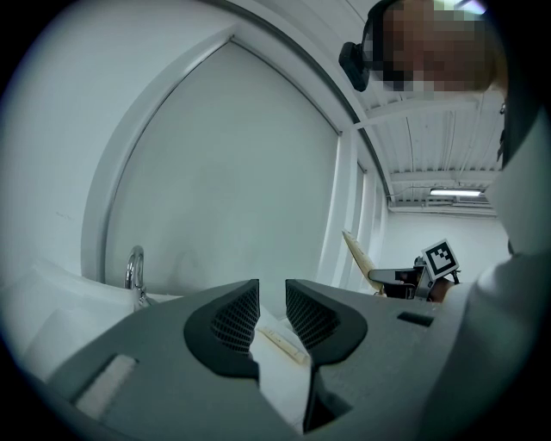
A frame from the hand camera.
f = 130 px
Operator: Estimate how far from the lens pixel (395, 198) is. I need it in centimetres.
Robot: Around 301.2 cm
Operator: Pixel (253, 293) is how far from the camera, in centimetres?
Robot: Around 9.9 cm
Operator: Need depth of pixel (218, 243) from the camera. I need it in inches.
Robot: Around 24.8 in
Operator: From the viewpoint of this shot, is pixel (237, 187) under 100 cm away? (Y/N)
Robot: Y
